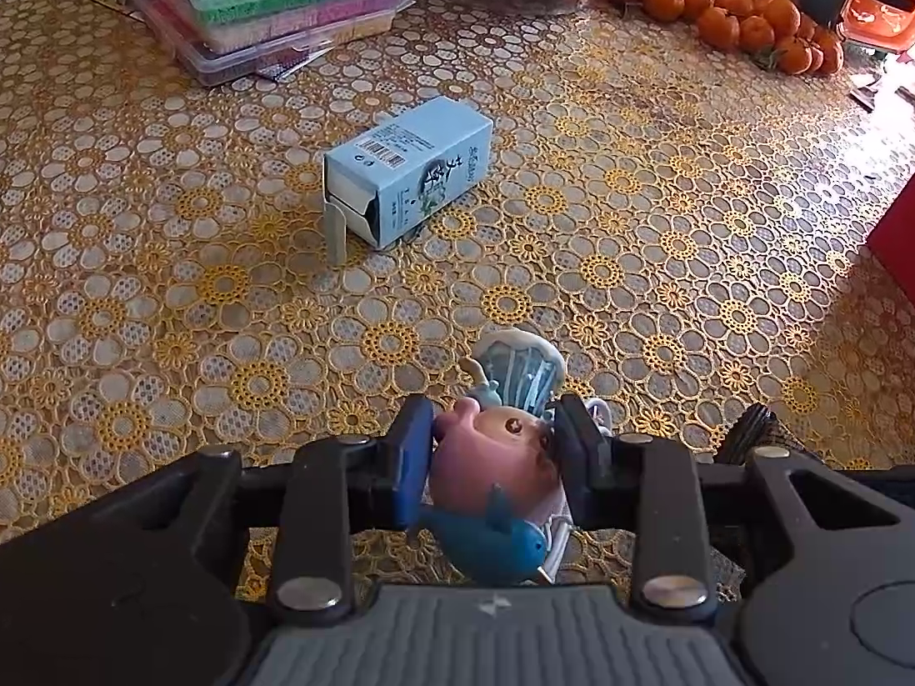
The light blue carton has a width of 4.3 cm.
From the viewpoint of this photo, the light blue carton is 23.6 cm away.
Lengthwise, the light blue carton comes in at around 8.0 cm.
